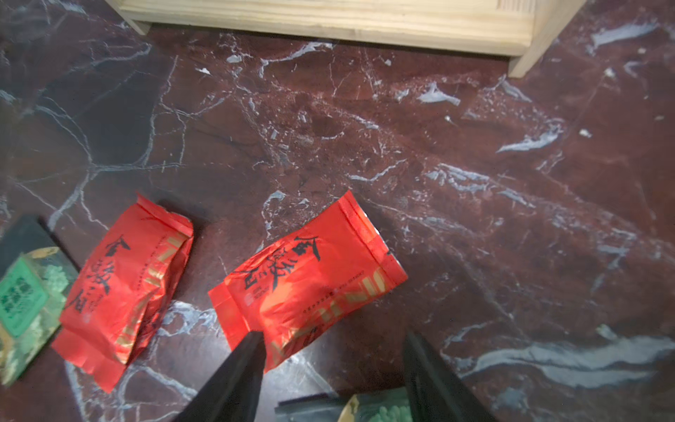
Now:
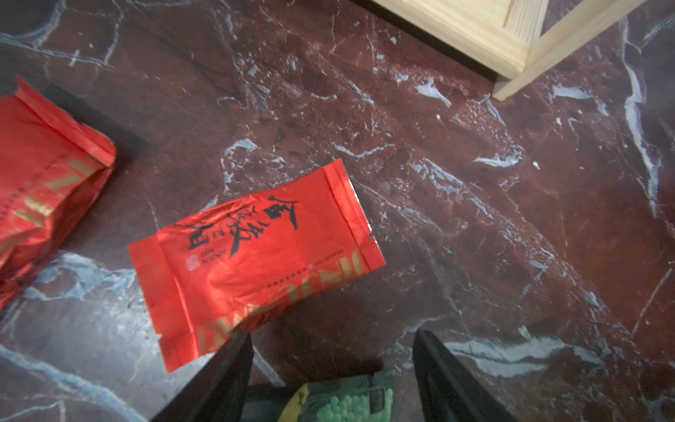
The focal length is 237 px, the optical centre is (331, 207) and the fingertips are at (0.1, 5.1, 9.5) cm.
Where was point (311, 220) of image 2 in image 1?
[331, 250]
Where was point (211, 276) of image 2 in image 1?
[262, 308]
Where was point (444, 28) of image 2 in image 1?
[428, 37]
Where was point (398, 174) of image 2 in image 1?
[414, 186]
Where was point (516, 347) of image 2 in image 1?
[598, 351]
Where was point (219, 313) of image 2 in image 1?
[271, 337]
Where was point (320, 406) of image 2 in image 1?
[371, 415]
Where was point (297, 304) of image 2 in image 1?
[336, 323]
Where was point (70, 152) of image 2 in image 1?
[167, 232]
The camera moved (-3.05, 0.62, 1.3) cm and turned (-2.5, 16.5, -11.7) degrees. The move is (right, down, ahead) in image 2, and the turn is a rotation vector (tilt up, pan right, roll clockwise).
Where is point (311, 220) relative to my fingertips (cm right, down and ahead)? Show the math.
Match in image 1: (331, 250)
Lens distortion: small
With the camera's turn undone = (331, 250) rotated by (2.5, -16.5, 11.7) degrees = (253, 233)
Disparity in x = 253 - 311 = -58 px
Pixels from centre = 253 - 331 = -78 px
Depth = (focal length × move right - pixels from centre × move ahead) / disparity = (237 × (-3.05) - (-78) × 1.3) / (-58) = (-722.85 - (-101.4)) / (-58) = -621.45 / (-58) = 10.7 cm
Right of the camera = (x - centre x) × depth / focal length = (311 - 331) × 10.7 / 237 = -0.9 cm
Down from the camera = (y - centre y) × depth / focal length = (220 - 207) × 10.7 / 237 = 0.6 cm
Offset = (right, down, depth) - fingertips = (-0.9, 0.6, 10.7) - (0.1, 5.1, 9.5) = (-1.0, -4.5, 1.2) cm
If I closed now, would that point be between the fingertips? no
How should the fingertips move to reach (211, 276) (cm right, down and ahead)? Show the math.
Match in image 1: (262, 308)
Lens distortion: small
With the camera's turn undone = (262, 308) rotated by (2.5, -16.5, 11.7) degrees = (159, 285)
Disparity in x = 159 - 211 = -52 px
Pixels from centre = 159 - 331 = -172 px
Depth = (focal length × move right - pixels from centre × move ahead) / disparity = (237 × (-3.05) - (-172) × 1.3) / (-52) = (-722.85 - (-223.6)) / (-52) = -499.25 / (-52) = 9.6 cm
Right of the camera ≈ -4.9 cm
Down from the camera ≈ 2.6 cm
Offset = (right, down, depth) - fingertips = (-4.9, 2.6, 9.6) - (0.1, 5.1, 9.5) = (-5.0, -2.5, 0.1) cm
If I closed now, would that point be between the fingertips? no
